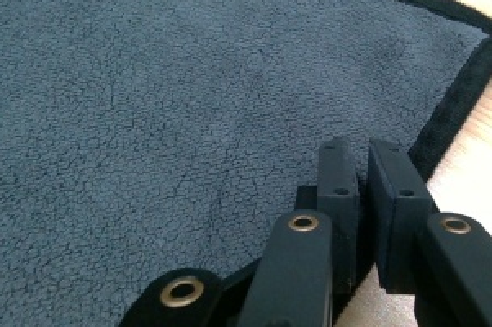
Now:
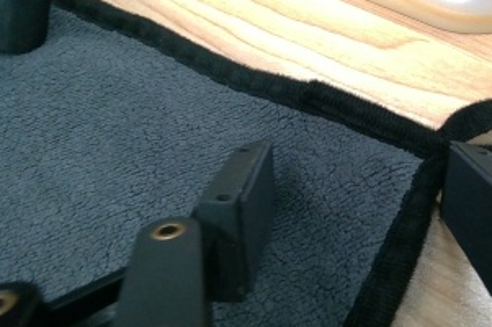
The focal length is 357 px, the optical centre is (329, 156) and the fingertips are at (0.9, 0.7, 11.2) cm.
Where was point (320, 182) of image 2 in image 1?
[407, 45]
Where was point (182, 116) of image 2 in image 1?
out of view
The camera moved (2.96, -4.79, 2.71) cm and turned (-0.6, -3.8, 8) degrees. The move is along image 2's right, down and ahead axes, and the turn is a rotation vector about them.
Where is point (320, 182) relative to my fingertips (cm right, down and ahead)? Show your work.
Same point in image 1: (407, 45)
Lens distortion: small
Without the rotation = (407, 45) rotated by (0.6, 3.8, -8) degrees = (416, 27)
Shift in y = 27 − 182 = -155 px
Pixels from centre = 27 − 156 = -129 px
Depth = (focal length × move down − pixels from centre × move ahead) / shift = (357 × (-4.79) − (-129) × 2.71) / (-155) = (-1710.03 − (-349.59)) / (-155) = -1360.44 / (-155) = 8.8 cm
Right of the camera = (x − centre x) × depth / focal length = (320 − 329) × 8.8 / 357 = -0.2 cm
Down from the camera = (y − centre y) × depth / focal length = (182 − 156) × 8.8 / 357 = 0.6 cm
Offset = (right, down, depth) − fingertips = (-0.2, 0.6, 8.8) − (0.9, 0.7, 11.2) = (-1.1, -0.1, -2.4) cm
Is that point where the fingertips would close? yes
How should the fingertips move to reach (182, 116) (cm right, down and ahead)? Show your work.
Same point in image 1: out of view, so can't triangulate
Estimated depth ≈ 11.3 cm
Right of the camera = (x − centre x) × depth / focal length = (182 − 329) × 11.3 / 357 = -4.7 cm
Down from the camera = (y − centre y) × depth / focal length = (116 − 156) × 11.3 / 357 = -1.3 cm
Offset = (right, down, depth) − fingertips = (-4.7, -1.3, 11.3) − (0.9, 0.7, 11.2) = (-5.6, -2.0, 0.1) cm
Is that point where the fingertips would close? no
